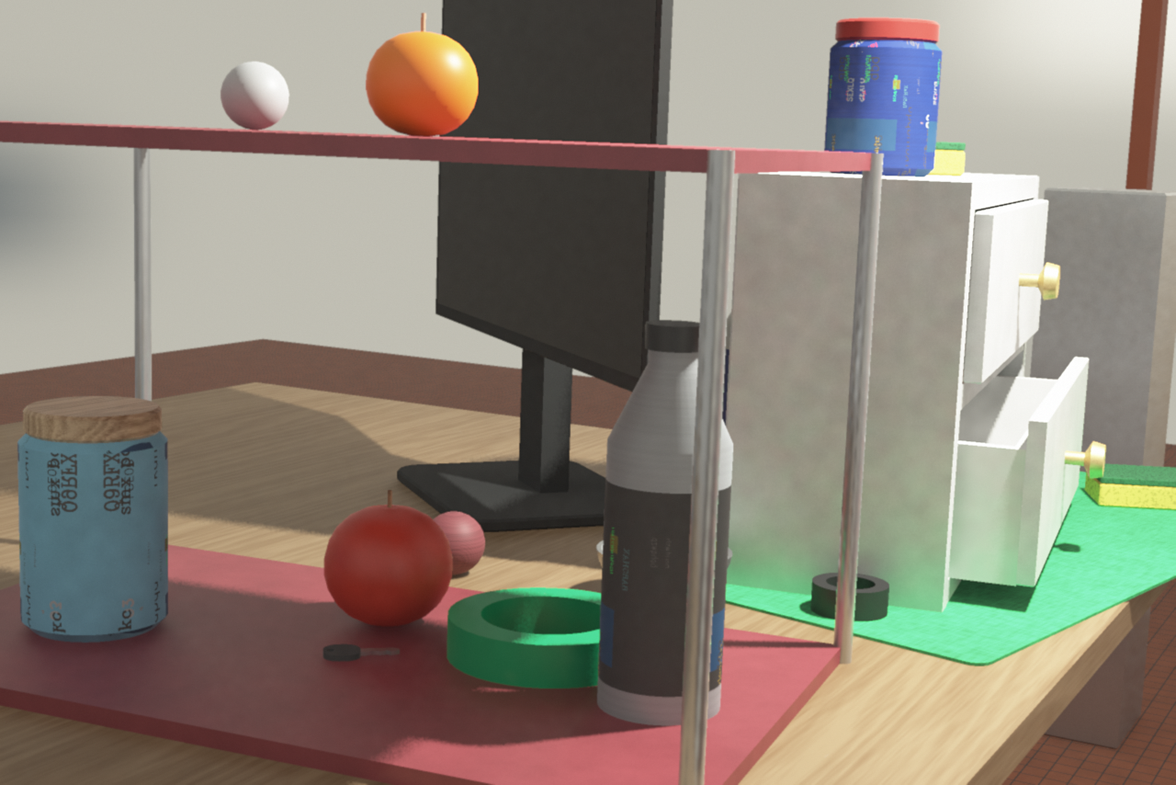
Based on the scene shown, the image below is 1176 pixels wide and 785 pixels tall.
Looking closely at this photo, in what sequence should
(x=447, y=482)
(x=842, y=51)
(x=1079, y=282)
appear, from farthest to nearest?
(x=1079, y=282) > (x=447, y=482) > (x=842, y=51)

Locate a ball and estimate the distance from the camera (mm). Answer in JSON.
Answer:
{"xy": [254, 96], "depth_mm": 958}

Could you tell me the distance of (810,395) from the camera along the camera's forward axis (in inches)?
42.98

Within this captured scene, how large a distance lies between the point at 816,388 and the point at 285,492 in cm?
50.1

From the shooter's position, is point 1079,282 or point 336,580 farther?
point 1079,282

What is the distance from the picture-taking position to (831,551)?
1101mm

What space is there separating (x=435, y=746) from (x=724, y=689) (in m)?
0.18

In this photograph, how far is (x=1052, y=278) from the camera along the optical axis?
47.84 inches

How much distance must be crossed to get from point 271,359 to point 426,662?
6034mm

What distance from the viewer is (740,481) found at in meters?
1.12

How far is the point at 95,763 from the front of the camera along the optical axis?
0.78 m

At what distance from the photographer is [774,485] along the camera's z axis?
1109mm

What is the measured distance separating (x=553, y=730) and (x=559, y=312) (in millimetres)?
515

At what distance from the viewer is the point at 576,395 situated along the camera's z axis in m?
6.17

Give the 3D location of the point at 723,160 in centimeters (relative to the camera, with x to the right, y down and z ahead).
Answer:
(5.5, -9.4, 66.5)

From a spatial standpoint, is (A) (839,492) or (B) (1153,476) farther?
(B) (1153,476)

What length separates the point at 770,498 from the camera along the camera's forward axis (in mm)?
1111

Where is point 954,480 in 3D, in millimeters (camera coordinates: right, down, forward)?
(239, 57, 1077)
